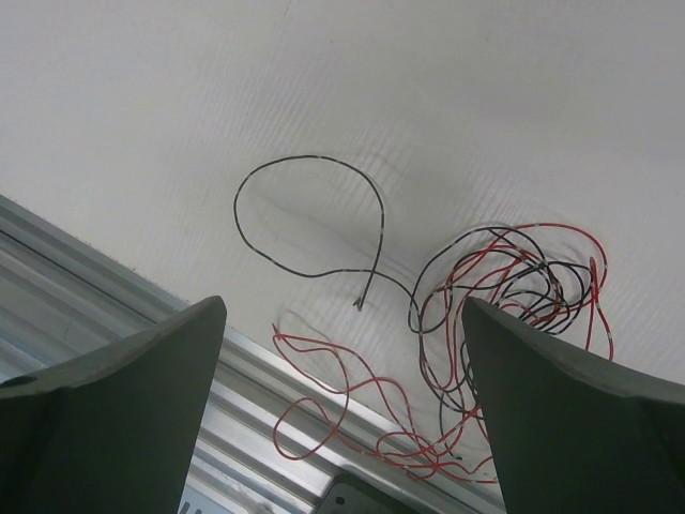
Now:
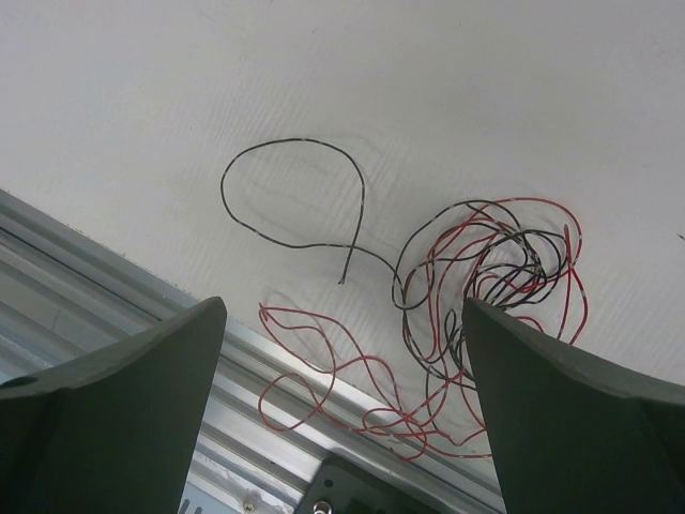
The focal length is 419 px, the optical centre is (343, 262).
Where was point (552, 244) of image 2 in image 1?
[576, 274]
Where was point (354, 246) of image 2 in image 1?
[371, 271]
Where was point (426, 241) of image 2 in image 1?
[445, 266]
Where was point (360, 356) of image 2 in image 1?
[373, 377]
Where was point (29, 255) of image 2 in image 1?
[38, 266]
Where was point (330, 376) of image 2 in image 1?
[343, 396]
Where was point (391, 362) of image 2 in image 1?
[404, 383]
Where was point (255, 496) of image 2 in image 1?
[266, 509]
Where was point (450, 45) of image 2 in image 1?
[477, 61]
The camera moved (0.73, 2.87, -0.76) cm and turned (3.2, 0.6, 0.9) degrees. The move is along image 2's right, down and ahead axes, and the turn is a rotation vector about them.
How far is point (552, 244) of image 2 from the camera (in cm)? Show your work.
In image 1: (576, 274)
Lens distortion: small
Without the rotation = (576, 274) rotated by (-3.2, -0.6, -0.9) degrees = (571, 294)
Shift in y = 294 - 244 = 50 px
Pixels from centre = 294 - 262 = 32 px
Depth = (focal length * move down - pixels from centre * move ahead) / shift = (419 * 2.87 - 32 * (-0.76)) / 50 = (1202.53 - (-24.32)) / 50 = 1226.85 / 50 = 24.5 cm
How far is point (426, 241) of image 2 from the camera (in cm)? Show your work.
In image 1: (445, 266)
Lens distortion: small
Without the rotation = (445, 266) rotated by (-3.2, -0.6, -0.9) degrees = (441, 288)
Shift in y = 288 - 241 = 47 px
Pixels from centre = 288 - 262 = 26 px
Depth = (focal length * move down - pixels from centre * move ahead) / shift = (419 * 2.87 - 26 * (-0.76)) / 47 = (1202.53 - (-19.76)) / 47 = 1222.29 / 47 = 26.0 cm
